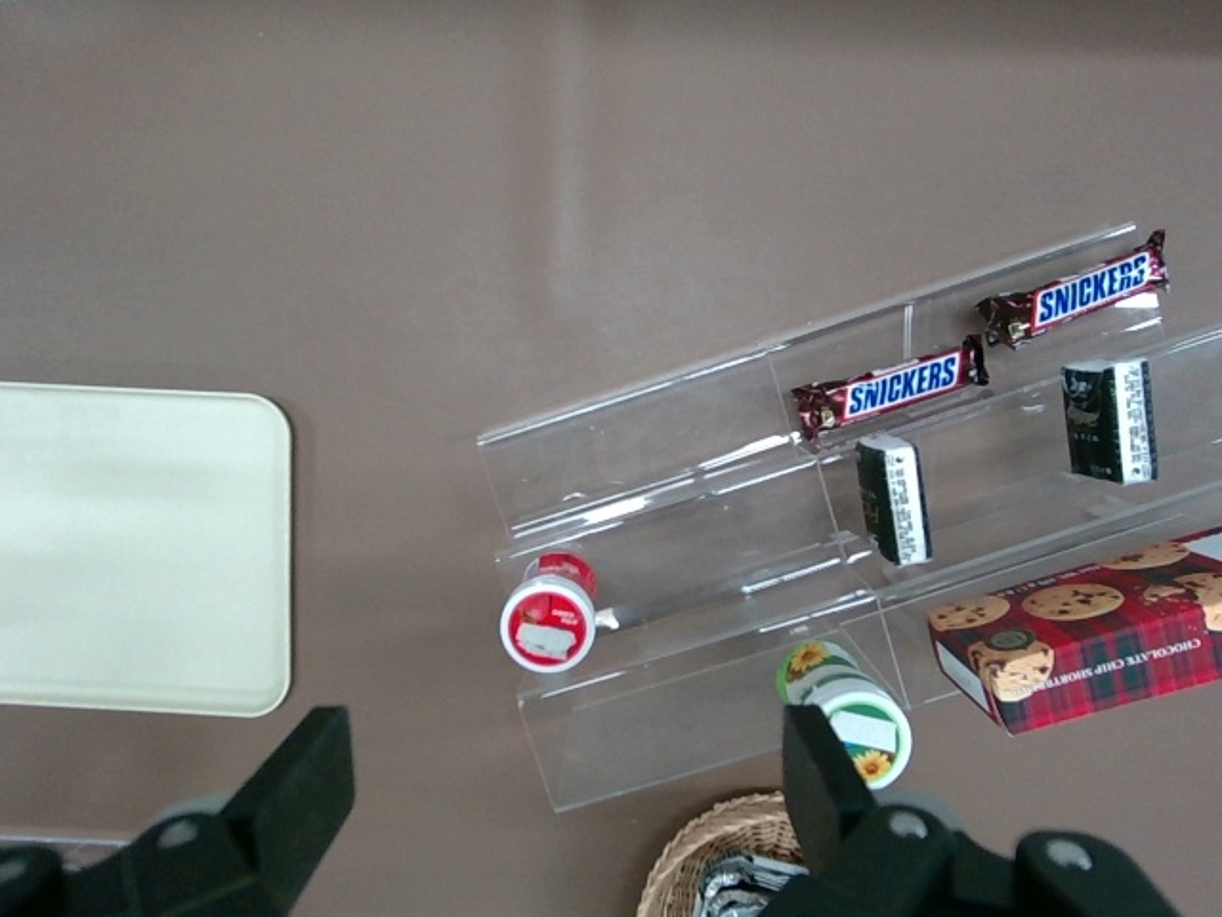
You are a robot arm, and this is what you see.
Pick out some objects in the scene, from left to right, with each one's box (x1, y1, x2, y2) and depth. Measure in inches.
clear plastic organizer: [479, 225, 1222, 810], 23.1 in
white bottle red lid: [500, 554, 596, 674], 16.9 in
wicker basket: [636, 793, 802, 917], 23.7 in
small black box: [857, 434, 932, 565], 17.2 in
small black box: [1062, 359, 1157, 485], 16.9 in

